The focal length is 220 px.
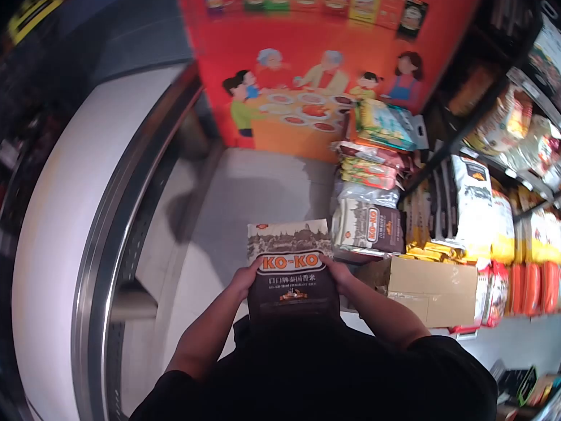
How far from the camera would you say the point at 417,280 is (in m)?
0.841

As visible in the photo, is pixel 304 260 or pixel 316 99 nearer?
pixel 304 260

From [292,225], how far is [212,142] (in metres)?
1.468

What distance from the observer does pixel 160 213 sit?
63.72 inches

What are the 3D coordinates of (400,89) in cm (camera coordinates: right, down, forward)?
(69.3, -71.6, 101.2)

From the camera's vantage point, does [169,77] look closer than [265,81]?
Yes

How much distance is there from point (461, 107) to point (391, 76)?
42.9 cm

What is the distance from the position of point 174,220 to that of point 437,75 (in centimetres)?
202.4

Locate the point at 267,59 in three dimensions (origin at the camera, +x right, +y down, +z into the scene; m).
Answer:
(-0.081, -0.861, 1.046)

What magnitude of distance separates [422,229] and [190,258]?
1615 millimetres

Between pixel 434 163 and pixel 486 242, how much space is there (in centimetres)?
65.7

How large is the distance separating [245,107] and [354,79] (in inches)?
30.63

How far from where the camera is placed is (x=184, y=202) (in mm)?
1705

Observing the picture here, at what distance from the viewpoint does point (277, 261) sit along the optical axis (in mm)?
647

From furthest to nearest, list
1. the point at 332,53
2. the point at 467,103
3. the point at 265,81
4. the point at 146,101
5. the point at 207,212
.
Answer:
the point at 207,212
the point at 265,81
the point at 332,53
the point at 146,101
the point at 467,103

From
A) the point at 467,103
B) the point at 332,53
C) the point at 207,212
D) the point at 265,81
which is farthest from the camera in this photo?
the point at 207,212

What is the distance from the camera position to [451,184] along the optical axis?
2.771ft

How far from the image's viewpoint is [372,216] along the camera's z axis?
48.48 inches

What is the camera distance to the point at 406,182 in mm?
1286

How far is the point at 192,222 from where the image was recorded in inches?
67.04

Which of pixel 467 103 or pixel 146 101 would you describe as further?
pixel 146 101

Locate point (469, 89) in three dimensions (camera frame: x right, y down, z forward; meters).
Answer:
(0.857, -0.569, 0.614)

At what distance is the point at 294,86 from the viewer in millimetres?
1200
